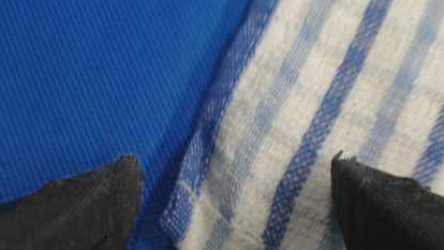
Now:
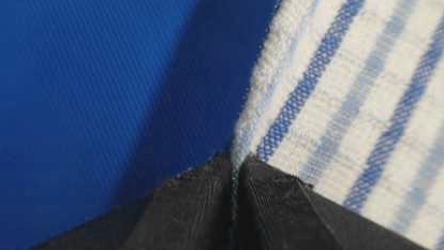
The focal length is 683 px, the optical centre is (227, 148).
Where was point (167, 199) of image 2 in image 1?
on the gripper
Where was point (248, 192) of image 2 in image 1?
on the gripper
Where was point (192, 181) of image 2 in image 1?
on the gripper
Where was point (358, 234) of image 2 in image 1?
on the gripper
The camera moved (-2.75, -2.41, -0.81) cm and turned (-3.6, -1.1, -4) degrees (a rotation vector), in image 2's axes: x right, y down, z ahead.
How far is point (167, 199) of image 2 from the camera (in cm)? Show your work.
Match in image 1: it moves with the camera, so can't triangulate
Depth ~ 11.4 cm
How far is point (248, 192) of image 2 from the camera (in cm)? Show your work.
Match in image 1: it moves with the camera, so can't triangulate
Depth ~ 12.6 cm
